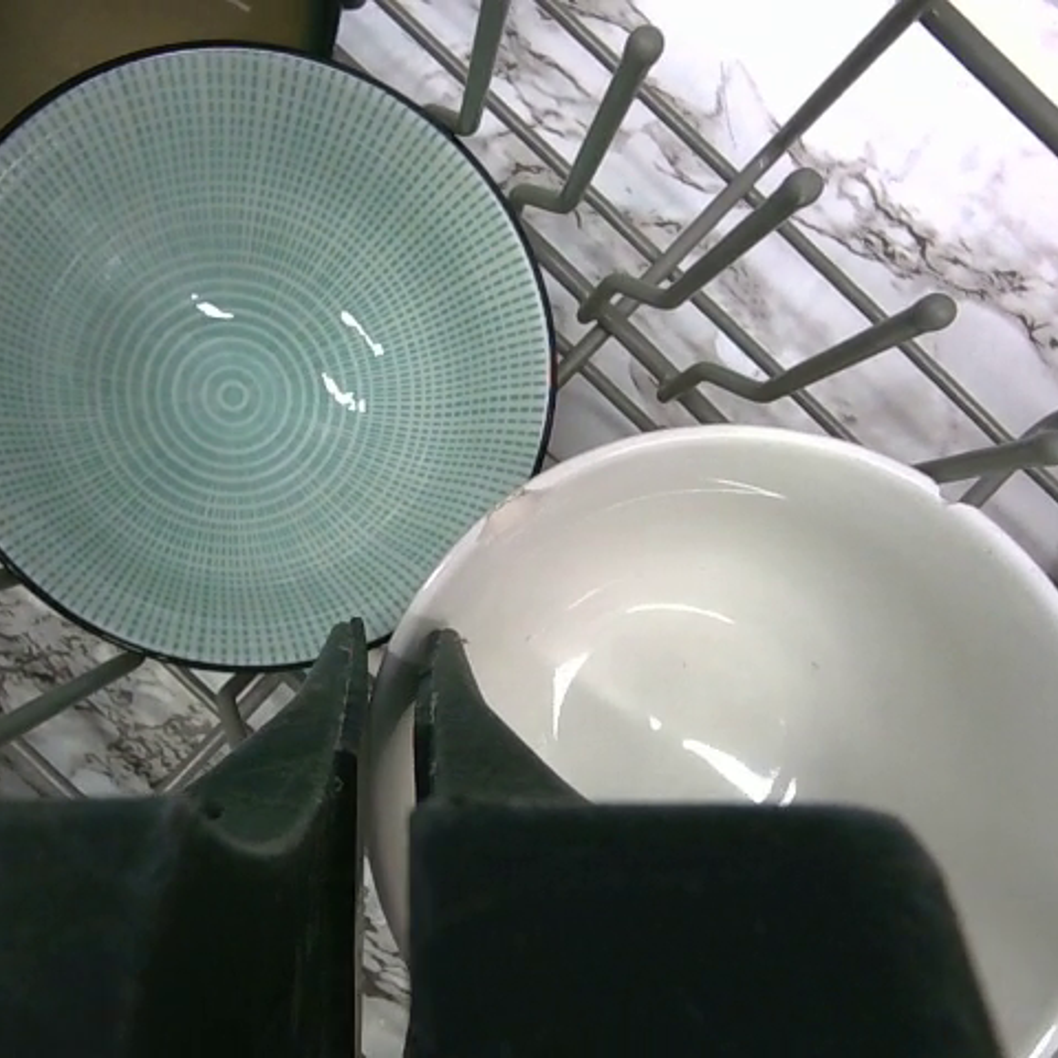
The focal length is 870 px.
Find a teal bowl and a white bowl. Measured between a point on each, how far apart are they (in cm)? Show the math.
Teal bowl: pixel (236, 353), depth ≈ 18.8 cm
White bowl: pixel (768, 662), depth ≈ 17.4 cm
Difference across the image ≈ 12.9 cm
Depth difference = 18.8 - 17.4 = 1.4 cm
Straight-line distance = √(difference across the image² + depth difference²) = √(12.9² + 1.4²) = 13.0 cm
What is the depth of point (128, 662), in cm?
23.5
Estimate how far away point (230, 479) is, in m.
0.187
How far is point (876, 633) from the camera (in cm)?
15.9
